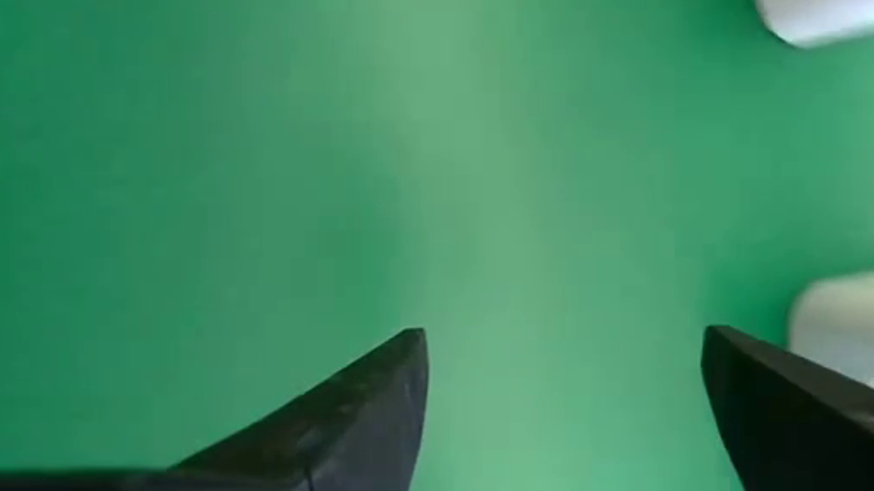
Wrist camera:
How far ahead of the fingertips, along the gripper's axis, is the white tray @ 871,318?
Approximately 124 mm
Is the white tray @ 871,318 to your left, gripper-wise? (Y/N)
N
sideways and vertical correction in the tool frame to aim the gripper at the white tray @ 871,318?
148 mm right; 51 mm down
